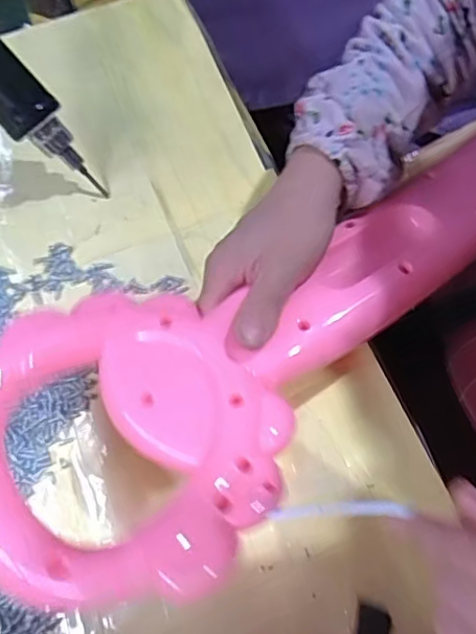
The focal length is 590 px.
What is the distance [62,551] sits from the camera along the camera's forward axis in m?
0.276

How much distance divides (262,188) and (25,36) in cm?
29.9

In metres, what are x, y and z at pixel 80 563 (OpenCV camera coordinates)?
(-0.068, 0.109, 0.273)

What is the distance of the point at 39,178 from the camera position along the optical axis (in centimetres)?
51.2

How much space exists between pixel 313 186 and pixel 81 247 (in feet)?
0.672

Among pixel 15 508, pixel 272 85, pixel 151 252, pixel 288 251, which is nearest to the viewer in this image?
pixel 15 508

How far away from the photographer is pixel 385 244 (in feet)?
1.223

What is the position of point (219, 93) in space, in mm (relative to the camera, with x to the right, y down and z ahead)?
(-13, -192, 519)

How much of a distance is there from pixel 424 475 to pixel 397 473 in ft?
0.056

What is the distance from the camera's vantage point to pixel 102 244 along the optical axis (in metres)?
0.471

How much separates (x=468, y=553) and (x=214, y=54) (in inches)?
18.44

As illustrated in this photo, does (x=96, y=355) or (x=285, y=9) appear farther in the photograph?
(x=285, y=9)

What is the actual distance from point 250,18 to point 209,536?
0.717 meters

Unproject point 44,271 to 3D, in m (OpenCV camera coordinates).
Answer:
(-0.141, -0.034, 0.470)

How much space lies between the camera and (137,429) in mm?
320

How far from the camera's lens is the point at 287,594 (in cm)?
34.2

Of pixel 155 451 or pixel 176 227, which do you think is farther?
pixel 176 227

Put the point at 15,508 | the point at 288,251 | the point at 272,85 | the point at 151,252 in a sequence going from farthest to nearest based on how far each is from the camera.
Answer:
the point at 272,85
the point at 151,252
the point at 288,251
the point at 15,508

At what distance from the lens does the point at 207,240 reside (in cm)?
46.1

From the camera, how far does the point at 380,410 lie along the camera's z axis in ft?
1.228

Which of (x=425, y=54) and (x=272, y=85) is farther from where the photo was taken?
(x=272, y=85)

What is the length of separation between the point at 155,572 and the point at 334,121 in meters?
0.266

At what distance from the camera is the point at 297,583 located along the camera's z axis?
344 millimetres
